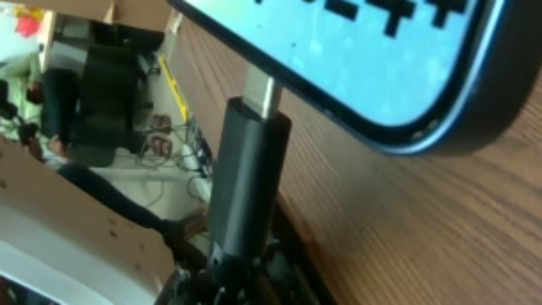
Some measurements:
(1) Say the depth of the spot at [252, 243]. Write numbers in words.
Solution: Nine centimetres
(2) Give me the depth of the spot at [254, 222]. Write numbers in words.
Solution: Nine centimetres
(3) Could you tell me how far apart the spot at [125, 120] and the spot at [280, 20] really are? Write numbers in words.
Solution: Two hundred ninety-three centimetres
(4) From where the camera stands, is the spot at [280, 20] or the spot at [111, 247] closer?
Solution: The spot at [280, 20]
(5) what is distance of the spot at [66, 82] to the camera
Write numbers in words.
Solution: Two hundred eighty centimetres
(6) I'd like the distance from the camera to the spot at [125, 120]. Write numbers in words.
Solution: Two hundred eighty-nine centimetres
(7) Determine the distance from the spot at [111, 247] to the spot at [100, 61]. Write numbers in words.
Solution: Two hundred seventy-one centimetres
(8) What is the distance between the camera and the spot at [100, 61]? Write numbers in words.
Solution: Two hundred eighty-nine centimetres
